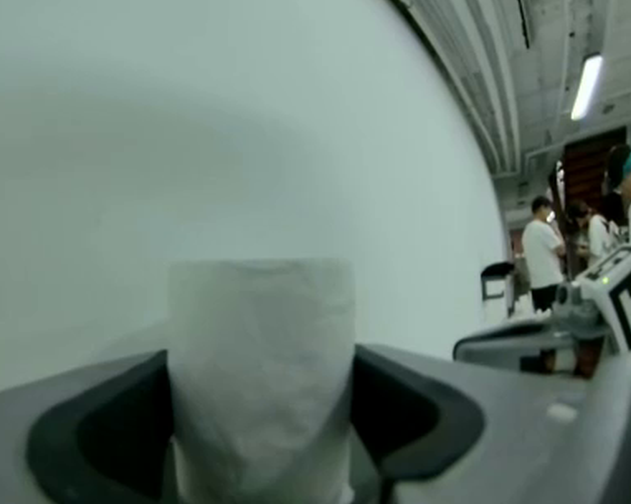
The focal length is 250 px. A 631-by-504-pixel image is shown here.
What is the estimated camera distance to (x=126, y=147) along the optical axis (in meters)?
0.129

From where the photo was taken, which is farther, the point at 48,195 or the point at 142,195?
the point at 142,195

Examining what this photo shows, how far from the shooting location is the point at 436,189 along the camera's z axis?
723 millimetres

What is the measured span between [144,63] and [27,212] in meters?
0.152

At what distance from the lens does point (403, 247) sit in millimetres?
476

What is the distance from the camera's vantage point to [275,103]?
0.256 m

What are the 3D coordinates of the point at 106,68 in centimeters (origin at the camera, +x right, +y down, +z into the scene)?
(-14.9, -13.9, 11.4)

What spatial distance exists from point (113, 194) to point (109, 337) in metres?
0.093

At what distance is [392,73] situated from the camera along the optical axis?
0.644 metres

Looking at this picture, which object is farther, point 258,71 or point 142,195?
point 258,71

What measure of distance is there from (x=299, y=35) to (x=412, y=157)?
0.386 metres

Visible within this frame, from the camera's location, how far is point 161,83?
5.93 inches

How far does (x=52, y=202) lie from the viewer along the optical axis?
0.300 ft

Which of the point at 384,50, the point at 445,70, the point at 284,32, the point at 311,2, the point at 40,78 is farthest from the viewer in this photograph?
the point at 445,70

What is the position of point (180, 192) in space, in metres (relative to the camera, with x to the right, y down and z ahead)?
(-0.098, -0.044, 0.161)

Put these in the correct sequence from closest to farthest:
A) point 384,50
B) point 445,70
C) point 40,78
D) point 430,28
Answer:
point 40,78 → point 384,50 → point 430,28 → point 445,70

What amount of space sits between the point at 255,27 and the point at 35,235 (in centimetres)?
35.2

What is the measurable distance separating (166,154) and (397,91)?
0.698 m

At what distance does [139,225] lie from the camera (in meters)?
0.135

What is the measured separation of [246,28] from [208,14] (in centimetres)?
5.7

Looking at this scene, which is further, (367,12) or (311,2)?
(367,12)

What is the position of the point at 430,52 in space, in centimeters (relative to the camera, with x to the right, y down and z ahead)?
(88.6, -134.4, 143.3)

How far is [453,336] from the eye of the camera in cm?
73.5
